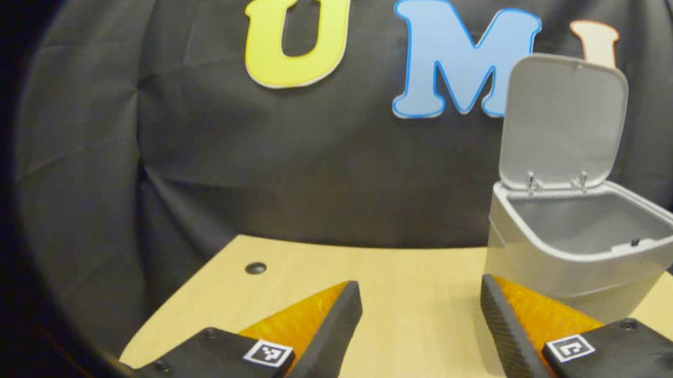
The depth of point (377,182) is 593 mm.
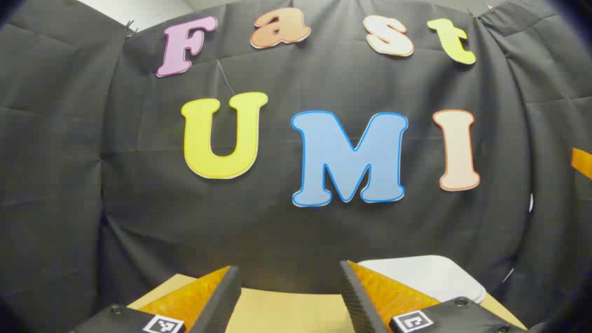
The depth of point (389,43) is 565 mm.
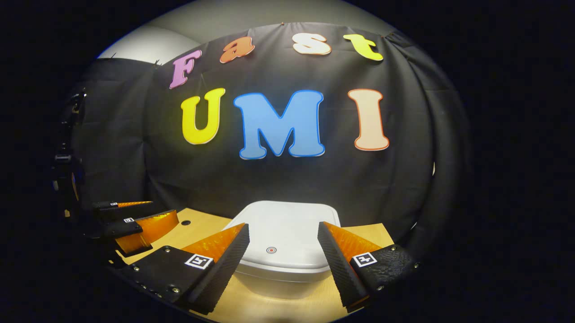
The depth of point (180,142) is 679 mm.
